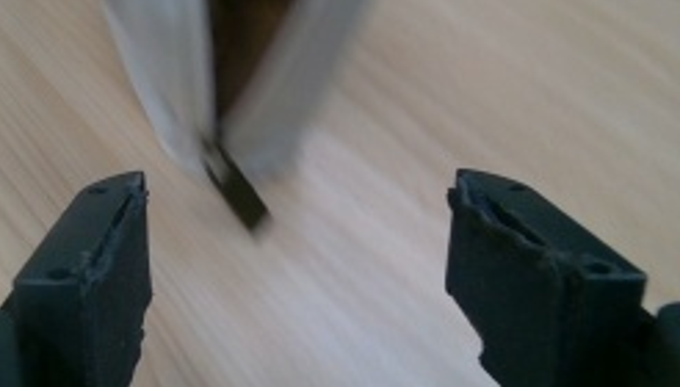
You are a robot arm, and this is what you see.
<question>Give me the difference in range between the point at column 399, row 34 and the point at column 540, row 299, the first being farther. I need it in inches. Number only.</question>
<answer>6.4</answer>
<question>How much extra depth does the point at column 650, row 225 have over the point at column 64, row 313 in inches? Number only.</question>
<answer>5.8</answer>
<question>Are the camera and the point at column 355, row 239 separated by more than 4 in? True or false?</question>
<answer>true</answer>
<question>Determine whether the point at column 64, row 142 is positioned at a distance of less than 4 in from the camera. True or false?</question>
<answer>false</answer>
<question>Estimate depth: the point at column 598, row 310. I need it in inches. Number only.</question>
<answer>2.9</answer>
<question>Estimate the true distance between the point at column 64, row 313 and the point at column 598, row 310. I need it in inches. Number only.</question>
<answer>2.4</answer>
